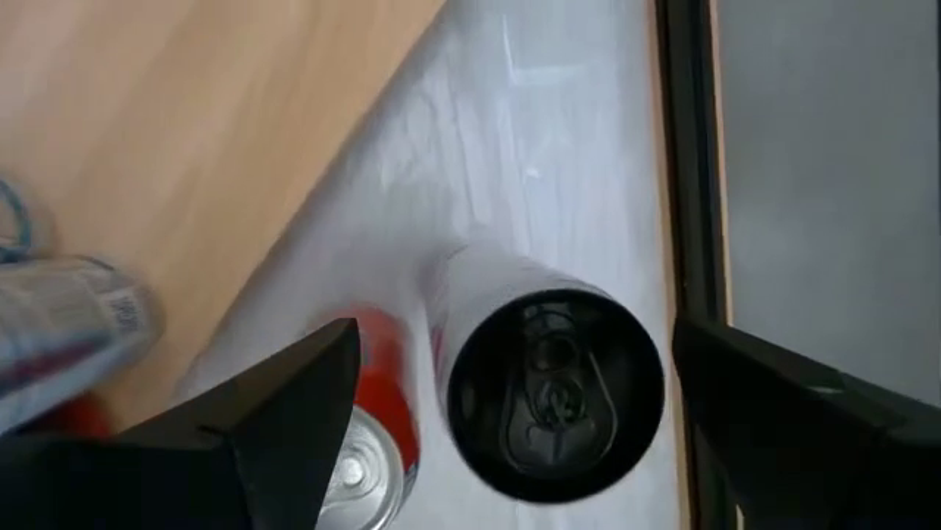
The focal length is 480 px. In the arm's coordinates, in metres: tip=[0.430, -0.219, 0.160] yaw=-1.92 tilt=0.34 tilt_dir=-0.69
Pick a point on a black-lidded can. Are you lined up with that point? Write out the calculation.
Black-lidded can: pixel (547, 359)
Spot straight below the gripper: (508, 338)
Gap right in the image ≈ 0.010 m
Gap up in the image ≈ -0.005 m
Image right, in the arm's axes = (cos(yaw), sin(yaw)) = (cos(-1.92), sin(-1.92)) = (-0.342, -0.940)
Image up, in the arm's axes = (-sin(yaw), cos(yaw)) = (0.940, -0.342)
Move = gap right × image right + gap up × image up = 0.010 × (-0.342, -0.940) + (-0.005) × (0.940, -0.342) = (-0.008, -0.008) m
New position = tip + move = (0.430, -0.219) + (-0.008, -0.008) = (0.422, -0.227) m
Distance to move = √((-0.008)² + (-0.008)²) = 0.011 m
Lined up (within 0.02 m)? 0.011 < 0.02, so yes
